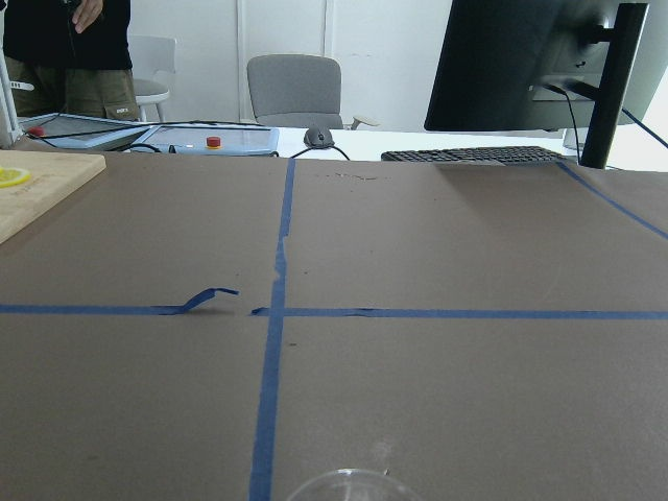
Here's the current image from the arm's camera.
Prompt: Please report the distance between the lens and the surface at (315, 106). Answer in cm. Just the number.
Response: 217.9

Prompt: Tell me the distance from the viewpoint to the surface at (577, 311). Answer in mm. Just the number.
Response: 365

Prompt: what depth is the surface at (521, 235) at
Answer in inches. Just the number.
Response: 19.4

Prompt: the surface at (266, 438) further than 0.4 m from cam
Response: no

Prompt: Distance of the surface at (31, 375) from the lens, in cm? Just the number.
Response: 27.1

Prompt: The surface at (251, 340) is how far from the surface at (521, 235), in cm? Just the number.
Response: 31.3

